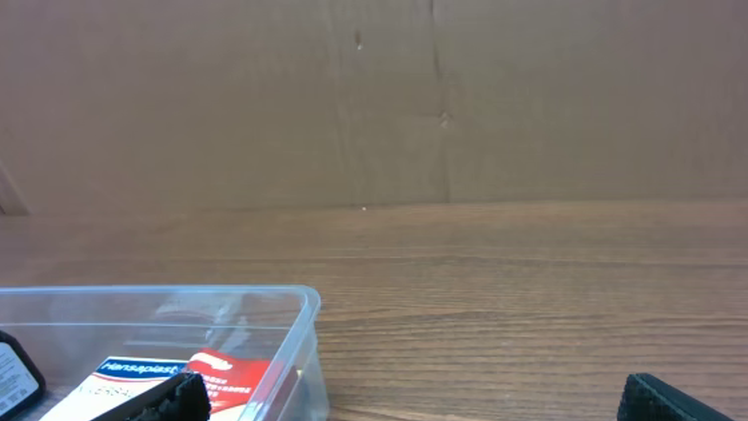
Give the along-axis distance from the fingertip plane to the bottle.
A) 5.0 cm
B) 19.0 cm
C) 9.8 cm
B) 19.0 cm
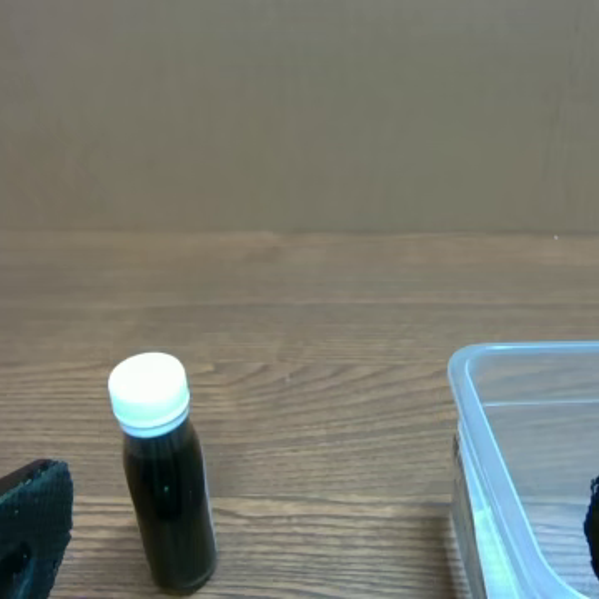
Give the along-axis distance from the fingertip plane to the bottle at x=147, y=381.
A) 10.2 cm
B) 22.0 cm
A) 10.2 cm
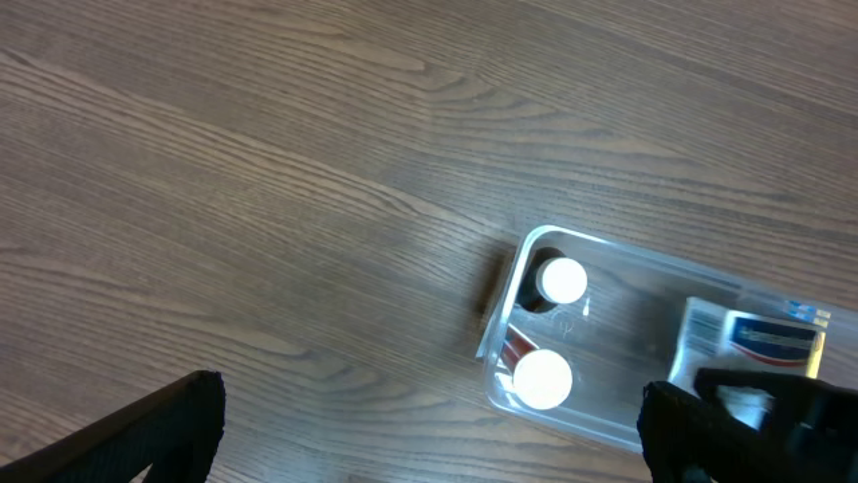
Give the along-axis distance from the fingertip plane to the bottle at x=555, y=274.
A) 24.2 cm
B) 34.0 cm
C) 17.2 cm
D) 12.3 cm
C) 17.2 cm
